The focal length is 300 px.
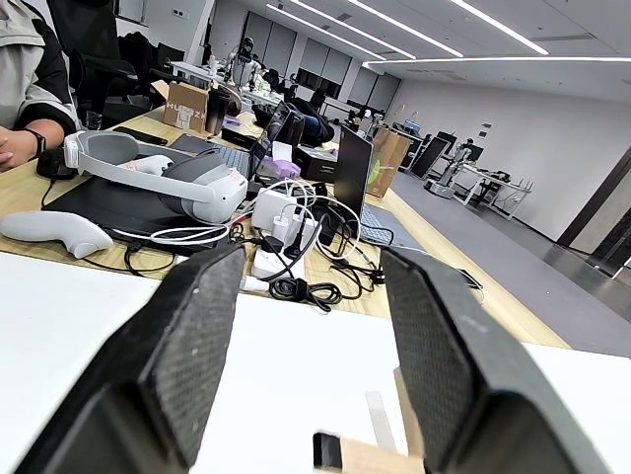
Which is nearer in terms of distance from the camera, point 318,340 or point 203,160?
point 318,340

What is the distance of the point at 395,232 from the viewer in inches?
37.70

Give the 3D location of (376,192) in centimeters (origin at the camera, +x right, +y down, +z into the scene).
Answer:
(27.7, -23.2, 132.0)

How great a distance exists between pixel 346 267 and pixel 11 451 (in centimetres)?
53.0

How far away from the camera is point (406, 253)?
0.088 m

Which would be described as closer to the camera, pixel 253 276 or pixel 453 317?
pixel 453 317

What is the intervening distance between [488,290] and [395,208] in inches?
21.19

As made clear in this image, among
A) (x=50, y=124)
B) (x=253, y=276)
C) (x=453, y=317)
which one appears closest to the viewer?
(x=453, y=317)

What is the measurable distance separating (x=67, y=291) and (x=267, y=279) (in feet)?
0.811

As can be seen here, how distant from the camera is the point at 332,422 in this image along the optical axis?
31.9cm

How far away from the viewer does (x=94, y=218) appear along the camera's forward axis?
452 millimetres

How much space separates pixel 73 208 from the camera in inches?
17.94

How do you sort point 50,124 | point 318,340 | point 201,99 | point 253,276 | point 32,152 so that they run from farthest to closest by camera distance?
point 201,99, point 50,124, point 32,152, point 253,276, point 318,340

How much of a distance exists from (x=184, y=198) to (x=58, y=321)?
239 millimetres

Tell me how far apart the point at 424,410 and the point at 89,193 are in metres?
0.607

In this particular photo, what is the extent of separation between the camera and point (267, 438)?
0.924 ft

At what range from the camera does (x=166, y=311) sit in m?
0.061

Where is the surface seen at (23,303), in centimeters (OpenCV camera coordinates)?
(-30.6, 6.3, 31.4)

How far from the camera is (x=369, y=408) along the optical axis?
1.145 ft

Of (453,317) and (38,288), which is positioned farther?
(38,288)

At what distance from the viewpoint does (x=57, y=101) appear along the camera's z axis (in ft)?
2.508

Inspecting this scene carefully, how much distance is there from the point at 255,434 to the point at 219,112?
3.938 ft

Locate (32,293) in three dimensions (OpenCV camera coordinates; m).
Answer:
(-0.308, 0.055, 0.326)
